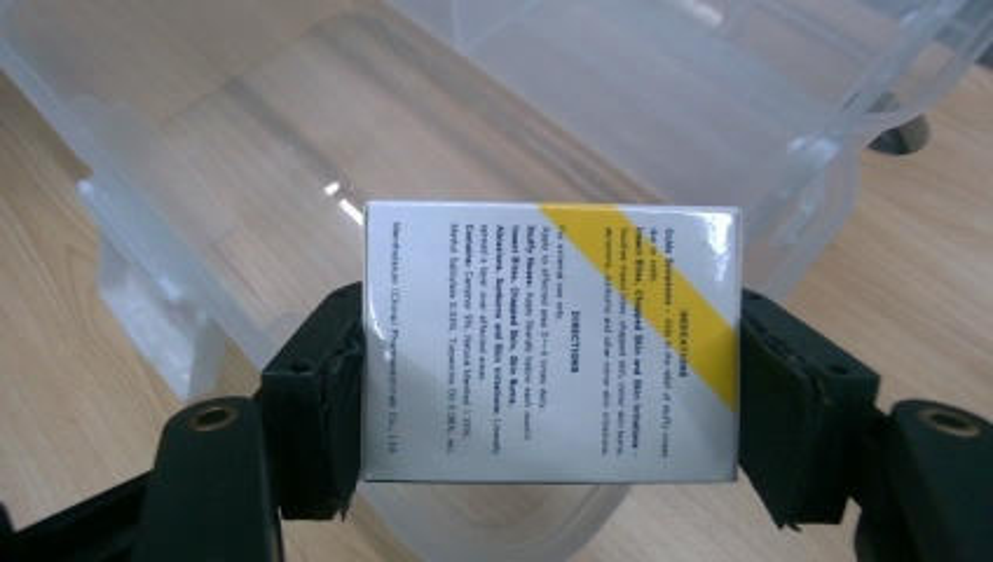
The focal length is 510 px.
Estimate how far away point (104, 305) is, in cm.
25.8
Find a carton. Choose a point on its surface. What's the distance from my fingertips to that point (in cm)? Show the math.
Where the fingertips would meet: pixel (535, 310), depth: about 11.2 cm
Carton: pixel (551, 291), depth: about 8.2 cm
Forward = object depth - fingertip depth = 8.2 - 11.2 = -3.0 cm
Right of the fingertips: about 0.0 cm
Down from the fingertips: about -0.5 cm
Straight-line distance = sqrt(forward^2 + right^2 + down^2) = sqrt((-3.0)^2 + 0.0^2 + (-0.5)^2) = 3.0 cm
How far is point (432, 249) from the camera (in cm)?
8.2
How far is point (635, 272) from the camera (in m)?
0.08
